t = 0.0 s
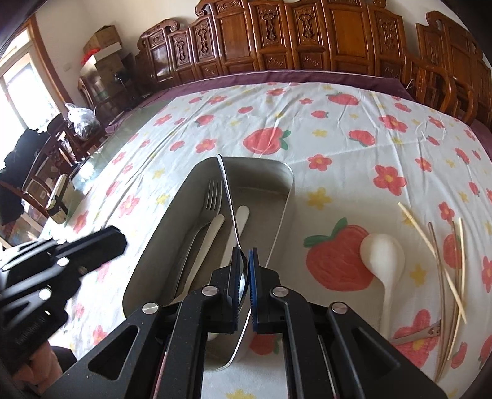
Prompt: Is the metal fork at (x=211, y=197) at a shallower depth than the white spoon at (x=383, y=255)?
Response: no

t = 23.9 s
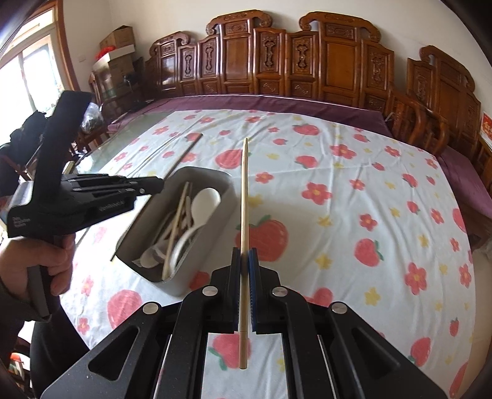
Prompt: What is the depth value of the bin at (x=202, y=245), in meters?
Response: around 0.250 m

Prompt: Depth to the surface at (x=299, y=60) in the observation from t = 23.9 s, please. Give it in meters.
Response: around 0.938 m

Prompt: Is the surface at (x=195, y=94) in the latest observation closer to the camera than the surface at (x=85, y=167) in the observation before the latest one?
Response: no

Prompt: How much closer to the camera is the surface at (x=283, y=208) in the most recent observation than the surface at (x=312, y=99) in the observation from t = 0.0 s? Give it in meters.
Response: 0.061 m

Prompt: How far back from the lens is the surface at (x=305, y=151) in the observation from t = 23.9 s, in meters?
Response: around 0.433 m

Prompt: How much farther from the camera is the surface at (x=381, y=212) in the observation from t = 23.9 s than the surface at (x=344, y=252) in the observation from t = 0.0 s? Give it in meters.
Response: 0.114 m

